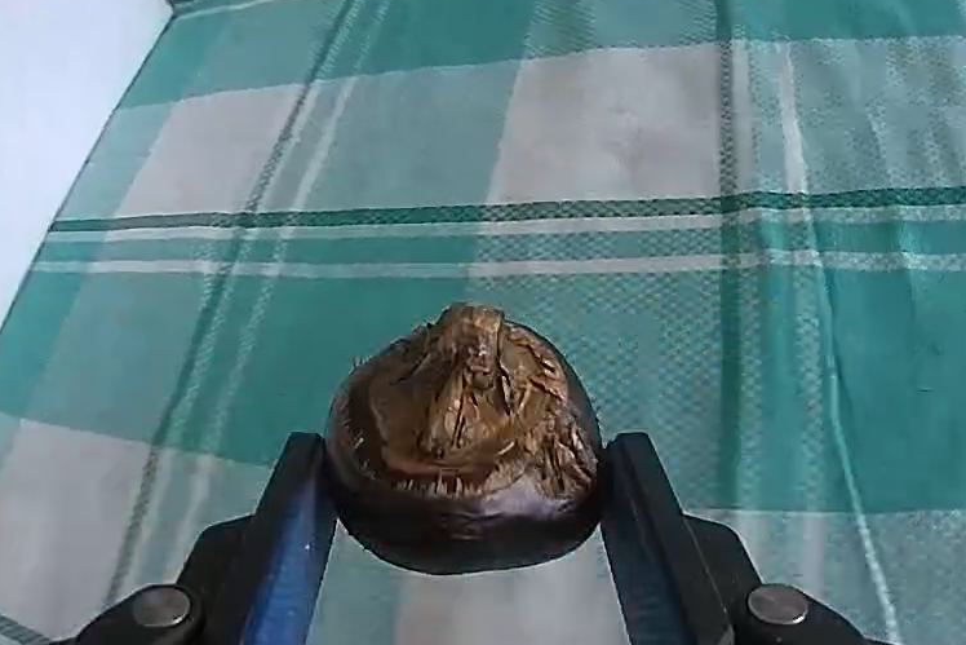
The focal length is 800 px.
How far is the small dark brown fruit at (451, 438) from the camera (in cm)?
11.3
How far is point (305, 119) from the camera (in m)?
0.331
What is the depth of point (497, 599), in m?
0.187
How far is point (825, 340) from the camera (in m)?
0.200
